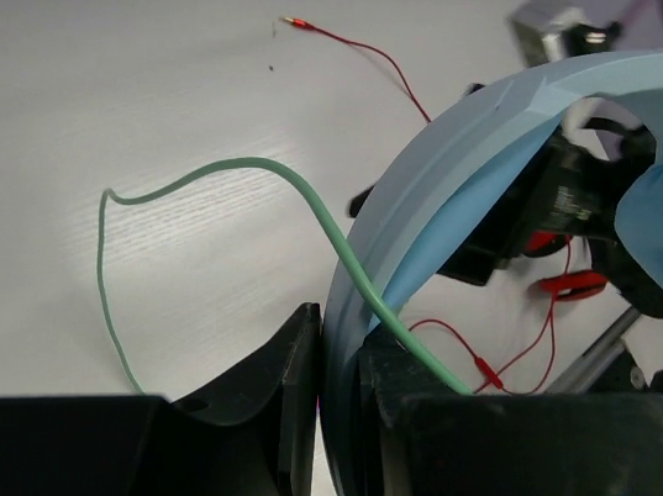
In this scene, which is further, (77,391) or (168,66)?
(168,66)

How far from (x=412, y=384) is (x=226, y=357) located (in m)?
0.362

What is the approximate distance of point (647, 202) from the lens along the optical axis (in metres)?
0.148

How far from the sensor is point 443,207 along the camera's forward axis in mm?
115

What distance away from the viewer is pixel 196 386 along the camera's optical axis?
40.7 cm

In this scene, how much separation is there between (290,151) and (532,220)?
28.0cm

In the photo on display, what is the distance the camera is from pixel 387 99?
0.567 m

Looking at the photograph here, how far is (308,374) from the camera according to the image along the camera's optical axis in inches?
4.16

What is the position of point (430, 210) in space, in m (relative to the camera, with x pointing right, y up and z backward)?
(0.022, 0.008, -0.108)

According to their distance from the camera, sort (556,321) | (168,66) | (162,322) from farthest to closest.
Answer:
(556,321) → (168,66) → (162,322)

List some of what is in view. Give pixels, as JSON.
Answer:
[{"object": "green cable", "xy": [309, 196]}]

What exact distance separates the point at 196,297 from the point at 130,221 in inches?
3.33

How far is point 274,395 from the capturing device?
79 mm

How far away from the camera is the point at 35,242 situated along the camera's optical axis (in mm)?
383

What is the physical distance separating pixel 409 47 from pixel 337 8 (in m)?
0.100

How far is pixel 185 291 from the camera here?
421mm

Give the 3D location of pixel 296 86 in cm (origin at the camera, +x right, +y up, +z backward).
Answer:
(-3.6, 17.0, -51.8)

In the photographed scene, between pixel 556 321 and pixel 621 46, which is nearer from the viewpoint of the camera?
pixel 556 321
